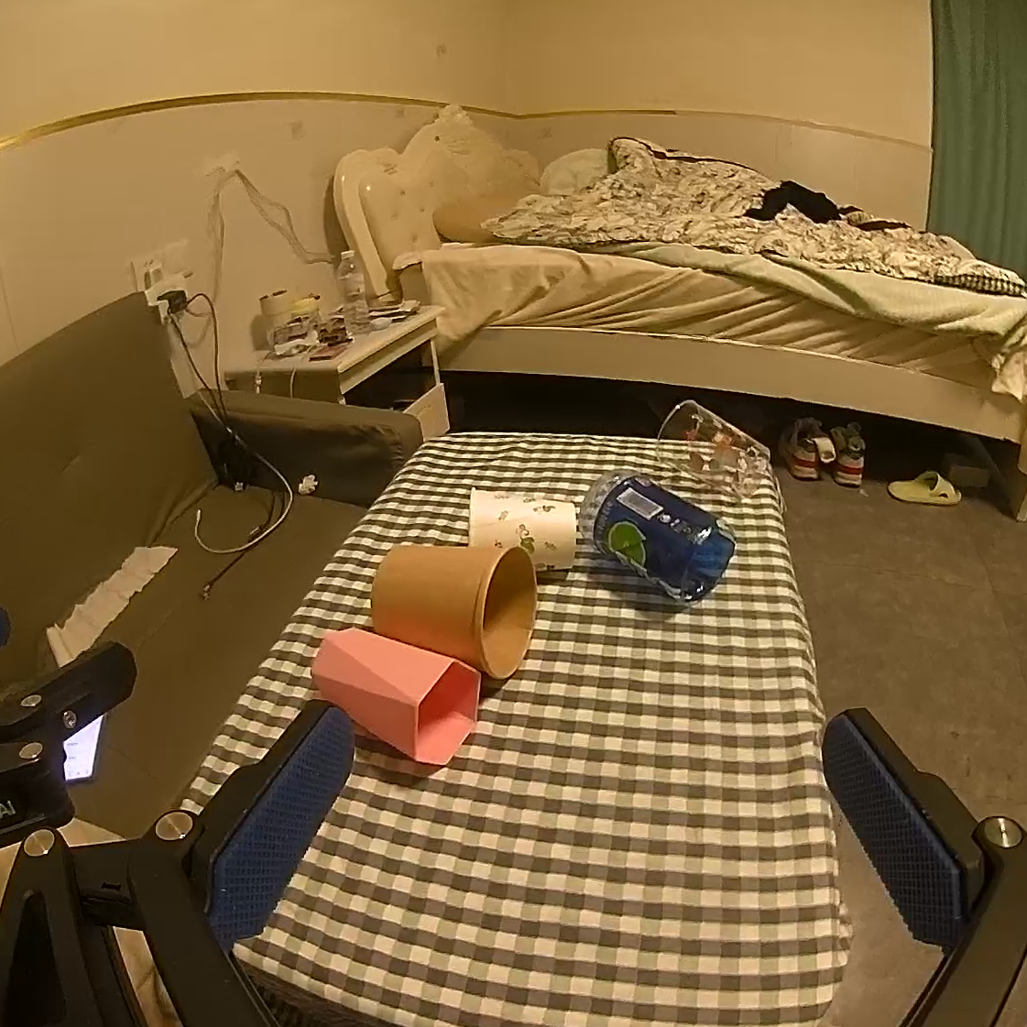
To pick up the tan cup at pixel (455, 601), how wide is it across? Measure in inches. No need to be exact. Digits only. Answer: 3
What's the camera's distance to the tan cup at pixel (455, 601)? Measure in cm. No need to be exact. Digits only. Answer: 33
